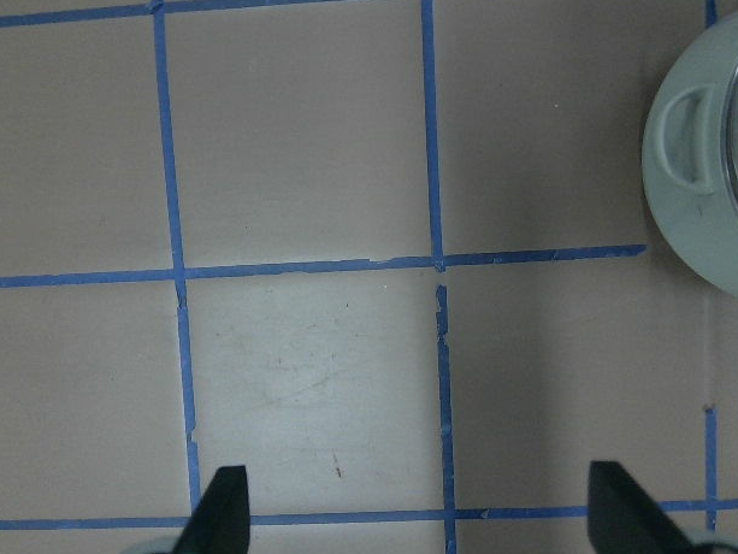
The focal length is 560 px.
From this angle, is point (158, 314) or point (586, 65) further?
point (158, 314)

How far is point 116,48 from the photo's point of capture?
48.7 cm

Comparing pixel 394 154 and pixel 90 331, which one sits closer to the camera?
pixel 394 154

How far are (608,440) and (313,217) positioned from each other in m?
0.333

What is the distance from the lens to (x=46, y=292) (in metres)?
0.519

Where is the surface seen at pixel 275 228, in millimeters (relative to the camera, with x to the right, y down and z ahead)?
(-83, -43, 501)

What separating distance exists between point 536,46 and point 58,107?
0.416 metres

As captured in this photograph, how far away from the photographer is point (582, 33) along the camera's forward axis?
466mm

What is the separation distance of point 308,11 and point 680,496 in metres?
0.544

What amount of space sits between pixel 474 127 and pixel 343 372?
0.805 feet

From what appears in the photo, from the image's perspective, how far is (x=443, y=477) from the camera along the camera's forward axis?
1.701ft

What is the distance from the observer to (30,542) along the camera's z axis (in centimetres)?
54.6

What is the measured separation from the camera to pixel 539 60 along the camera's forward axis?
0.471 m

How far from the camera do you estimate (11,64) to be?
0.493 metres

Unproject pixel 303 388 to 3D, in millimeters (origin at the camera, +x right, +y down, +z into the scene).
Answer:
(-59, 102, 515)

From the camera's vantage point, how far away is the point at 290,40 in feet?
1.571

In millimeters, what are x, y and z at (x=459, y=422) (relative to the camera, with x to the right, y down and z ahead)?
(82, 132, 512)

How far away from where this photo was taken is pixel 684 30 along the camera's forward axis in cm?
46.2

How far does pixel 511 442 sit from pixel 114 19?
20.05 inches

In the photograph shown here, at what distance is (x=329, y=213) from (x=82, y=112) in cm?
23.4

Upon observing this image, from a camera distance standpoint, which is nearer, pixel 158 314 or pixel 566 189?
pixel 566 189
